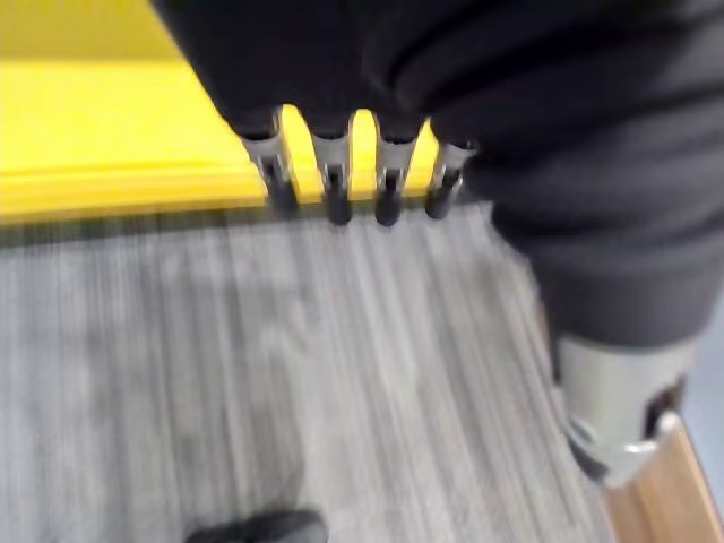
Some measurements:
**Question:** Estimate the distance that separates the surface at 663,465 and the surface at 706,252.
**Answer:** 71.0 centimeters

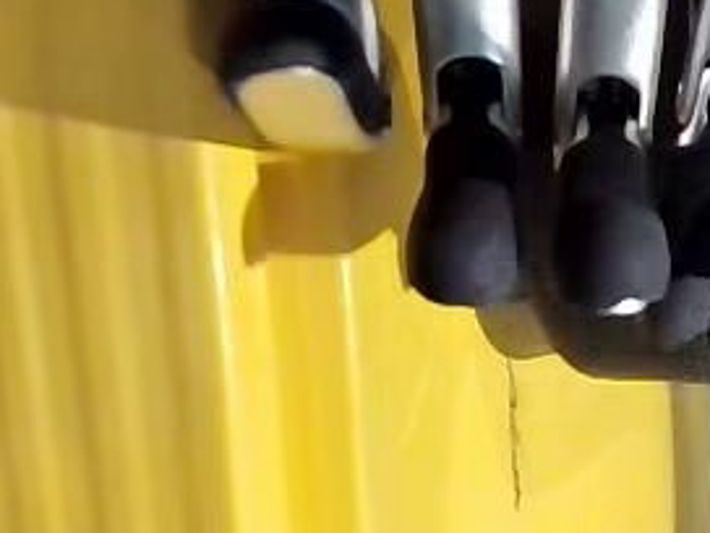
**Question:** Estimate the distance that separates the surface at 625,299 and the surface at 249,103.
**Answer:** 4.7 centimeters

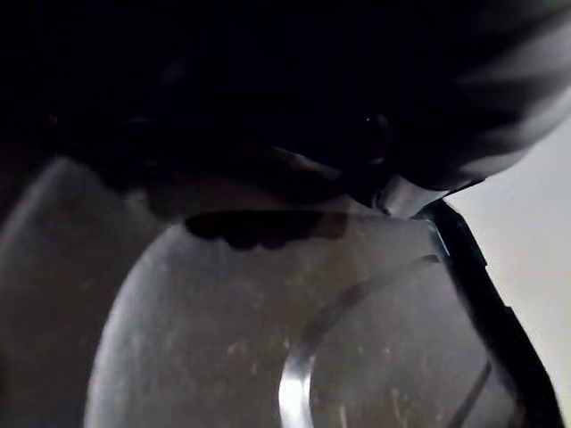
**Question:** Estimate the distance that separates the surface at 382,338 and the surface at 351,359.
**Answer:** 1.6 centimeters

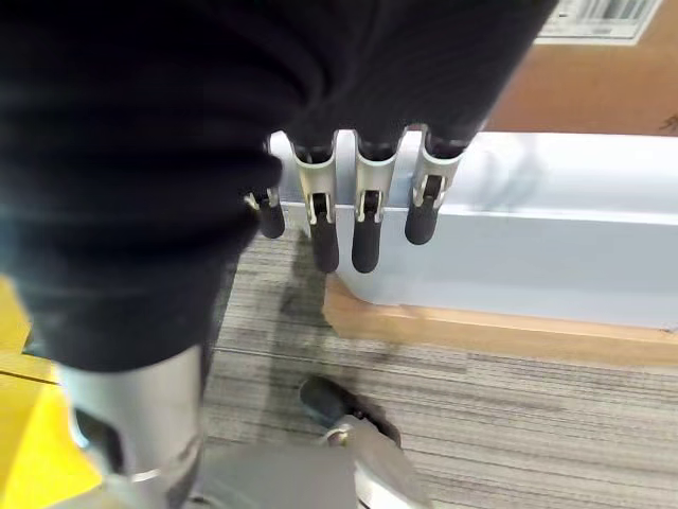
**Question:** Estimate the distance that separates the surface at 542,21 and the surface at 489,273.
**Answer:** 21.1 centimeters

